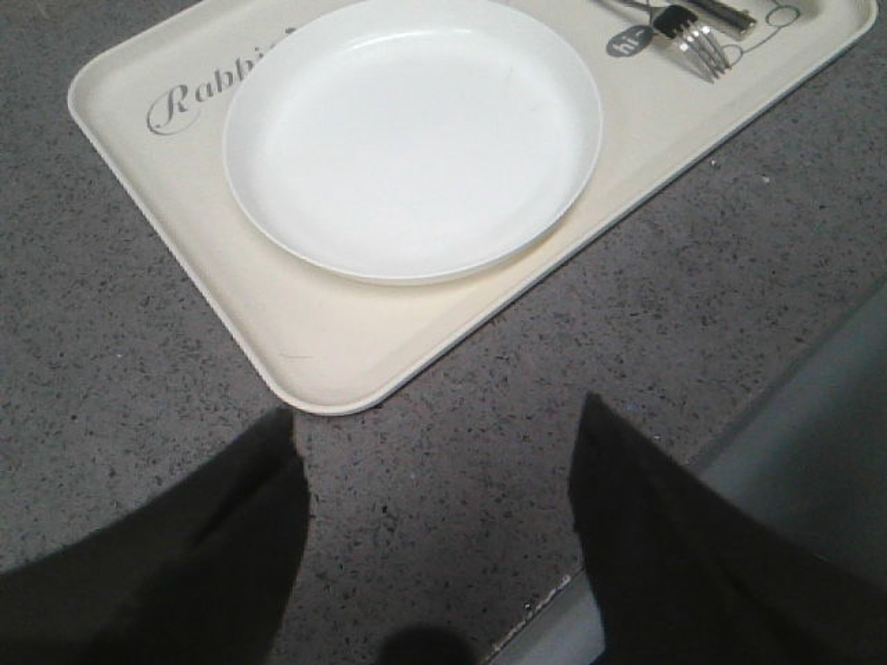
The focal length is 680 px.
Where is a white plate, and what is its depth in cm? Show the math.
Position in the image: (410, 139)
Endpoints: (225, 142), (600, 142)
Size in the image = 600 - 225 = 375 px
Actual size ~ 18.1 cm
Depth = focal length * actual size / size in the image = 680 * 18.1 / 375 = 32.8 cm
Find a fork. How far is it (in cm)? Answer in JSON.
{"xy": [695, 38], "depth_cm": 36.6}
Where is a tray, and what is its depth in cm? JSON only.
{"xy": [334, 342], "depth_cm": 29.4}
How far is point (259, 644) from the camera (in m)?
0.09
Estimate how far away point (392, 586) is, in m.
0.24
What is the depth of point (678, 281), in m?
0.30
